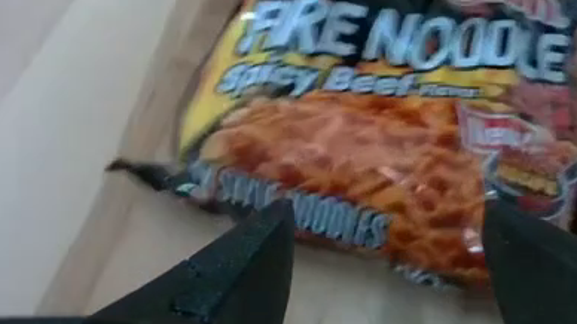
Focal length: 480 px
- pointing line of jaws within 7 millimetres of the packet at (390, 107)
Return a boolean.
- False
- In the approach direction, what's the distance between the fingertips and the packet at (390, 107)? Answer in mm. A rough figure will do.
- Approximately 27 millimetres
